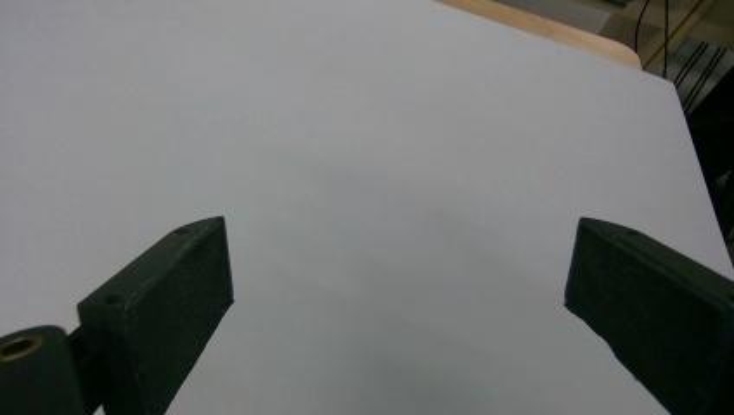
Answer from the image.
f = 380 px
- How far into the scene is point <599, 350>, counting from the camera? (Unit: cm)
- 16.0 centimetres
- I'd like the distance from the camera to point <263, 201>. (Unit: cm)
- 17.8 centimetres
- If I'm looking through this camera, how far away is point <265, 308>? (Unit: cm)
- 14.8 centimetres
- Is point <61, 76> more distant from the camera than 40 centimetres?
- nope
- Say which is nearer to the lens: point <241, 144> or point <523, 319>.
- point <523, 319>
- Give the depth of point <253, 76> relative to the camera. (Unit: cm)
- 23.3 centimetres
